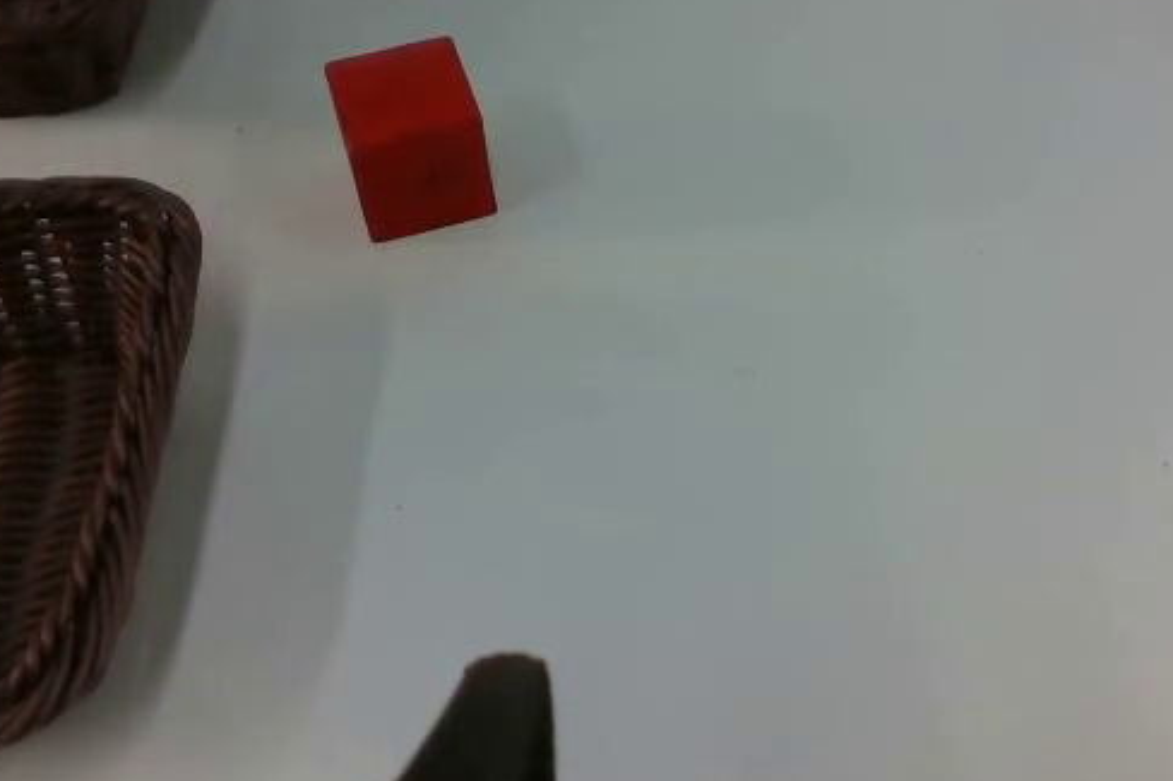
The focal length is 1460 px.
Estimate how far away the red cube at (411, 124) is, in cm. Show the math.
Actual size ≈ 6.6 cm
Edge pixels: (391, 50), (439, 227)
Size in pixels = √((439 - 391)² + (227 - 50)²) = 183 px
Distance = focal length · actual size / size in pixels = 1460 · 6.6 / 183 = 52.7 cm
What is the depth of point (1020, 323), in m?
0.50
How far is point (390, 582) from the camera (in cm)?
45.1
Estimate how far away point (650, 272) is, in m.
0.53
